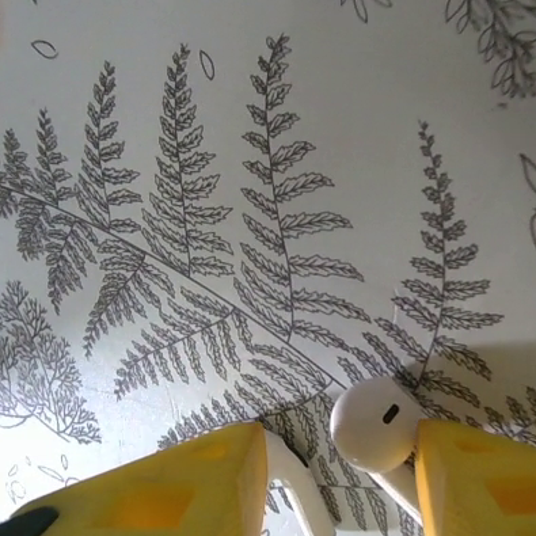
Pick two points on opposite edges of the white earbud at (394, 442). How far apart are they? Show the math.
Physical span ≈ 1.4 cm
Opposite edges: (369, 472), (421, 411)
Span in the image = sqrt((421 - 369)^2 + (472 - 411)^2) = 80 px
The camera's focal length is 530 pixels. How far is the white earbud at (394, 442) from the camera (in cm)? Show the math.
Distance from the camera = focal length * physical span / span in the image = 530 * 1.4 / 80 = 9.3 cm
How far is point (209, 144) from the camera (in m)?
0.100
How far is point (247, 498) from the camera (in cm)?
7.7
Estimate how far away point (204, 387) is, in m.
0.117
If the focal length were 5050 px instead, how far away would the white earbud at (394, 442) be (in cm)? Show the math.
Distance from the camera = focal length * physical span / span in the image = 5050 * 1.4 / 80 = 88.4 cm
